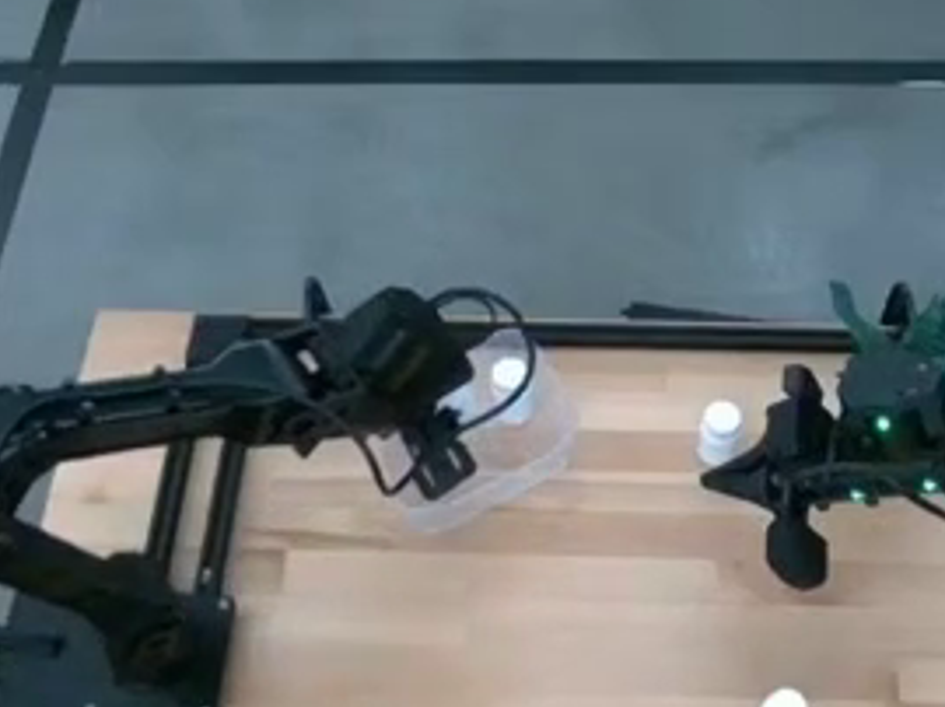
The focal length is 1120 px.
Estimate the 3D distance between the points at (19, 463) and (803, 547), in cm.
54.7
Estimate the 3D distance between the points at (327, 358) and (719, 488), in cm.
33.6
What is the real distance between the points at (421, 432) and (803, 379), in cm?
33.6
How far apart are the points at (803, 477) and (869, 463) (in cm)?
6.3
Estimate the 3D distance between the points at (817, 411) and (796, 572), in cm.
12.7
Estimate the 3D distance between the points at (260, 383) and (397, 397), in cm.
14.4
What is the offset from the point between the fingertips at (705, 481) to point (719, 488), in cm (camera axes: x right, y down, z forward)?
1.1, 0.6, -1.2
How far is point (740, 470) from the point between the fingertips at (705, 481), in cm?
3.5
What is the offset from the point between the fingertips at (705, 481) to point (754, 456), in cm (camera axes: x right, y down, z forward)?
3.9, -2.0, -2.8
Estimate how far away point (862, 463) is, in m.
0.873
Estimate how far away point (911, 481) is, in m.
0.863
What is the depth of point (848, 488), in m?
0.885
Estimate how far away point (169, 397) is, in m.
0.764
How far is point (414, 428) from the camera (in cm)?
98.7
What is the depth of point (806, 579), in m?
0.889
